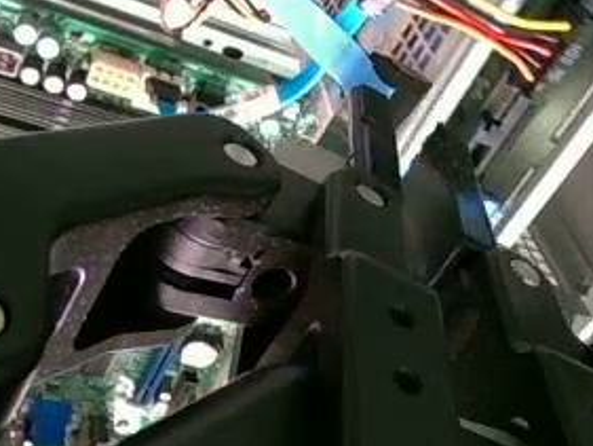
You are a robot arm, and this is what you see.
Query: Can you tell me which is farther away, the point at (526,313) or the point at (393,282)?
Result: point at (526,313)
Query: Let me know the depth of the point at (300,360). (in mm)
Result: 99
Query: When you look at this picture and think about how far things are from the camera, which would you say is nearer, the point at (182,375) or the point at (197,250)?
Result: point at (197,250)
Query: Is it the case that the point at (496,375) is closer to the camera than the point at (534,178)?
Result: yes
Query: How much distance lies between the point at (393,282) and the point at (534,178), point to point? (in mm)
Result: 148
